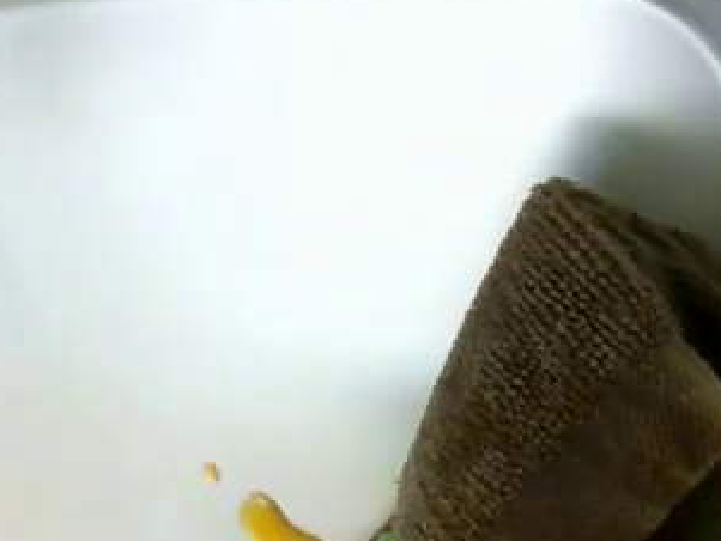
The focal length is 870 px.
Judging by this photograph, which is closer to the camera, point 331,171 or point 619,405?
point 619,405

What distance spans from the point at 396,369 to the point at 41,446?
0.336 ft

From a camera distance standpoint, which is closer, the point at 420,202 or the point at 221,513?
the point at 420,202

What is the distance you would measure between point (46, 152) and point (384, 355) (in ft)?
0.295

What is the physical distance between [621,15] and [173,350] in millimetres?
122

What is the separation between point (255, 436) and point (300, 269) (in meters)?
0.044

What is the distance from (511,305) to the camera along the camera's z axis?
0.351 feet

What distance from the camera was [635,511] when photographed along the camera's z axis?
0.323ft

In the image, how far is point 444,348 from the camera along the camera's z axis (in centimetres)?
18.2

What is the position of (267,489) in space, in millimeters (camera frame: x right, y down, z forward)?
(-23, 52, 206)

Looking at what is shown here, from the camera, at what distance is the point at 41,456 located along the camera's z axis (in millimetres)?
222

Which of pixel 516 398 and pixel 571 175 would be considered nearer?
pixel 516 398

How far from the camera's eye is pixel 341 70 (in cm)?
17.0

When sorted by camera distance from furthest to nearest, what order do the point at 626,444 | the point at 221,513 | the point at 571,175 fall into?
the point at 221,513 → the point at 571,175 → the point at 626,444

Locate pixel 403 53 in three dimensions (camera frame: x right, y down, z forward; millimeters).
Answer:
(8, -42, 165)

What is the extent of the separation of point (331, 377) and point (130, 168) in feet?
0.209

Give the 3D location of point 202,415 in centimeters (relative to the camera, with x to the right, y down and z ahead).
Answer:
(-3.8, 3.4, 20.4)

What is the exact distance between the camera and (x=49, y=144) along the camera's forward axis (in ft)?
0.628

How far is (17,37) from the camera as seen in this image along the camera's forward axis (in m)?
0.185

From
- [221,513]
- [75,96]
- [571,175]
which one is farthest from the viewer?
[221,513]

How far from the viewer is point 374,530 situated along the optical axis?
7.92 inches

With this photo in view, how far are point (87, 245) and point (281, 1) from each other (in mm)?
73

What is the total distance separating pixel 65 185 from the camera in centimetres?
19.4
